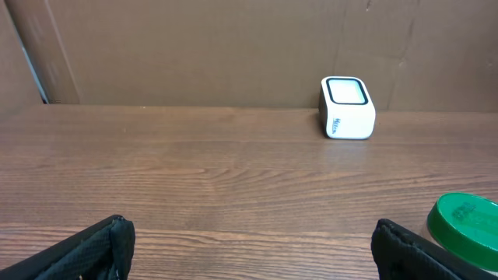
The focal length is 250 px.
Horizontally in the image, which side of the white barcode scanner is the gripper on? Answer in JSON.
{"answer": "left"}
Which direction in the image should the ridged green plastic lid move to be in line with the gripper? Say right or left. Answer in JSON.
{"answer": "left"}
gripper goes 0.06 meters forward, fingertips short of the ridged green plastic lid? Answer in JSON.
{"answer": true}
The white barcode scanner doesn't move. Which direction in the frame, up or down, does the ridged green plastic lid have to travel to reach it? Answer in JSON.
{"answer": "up"}
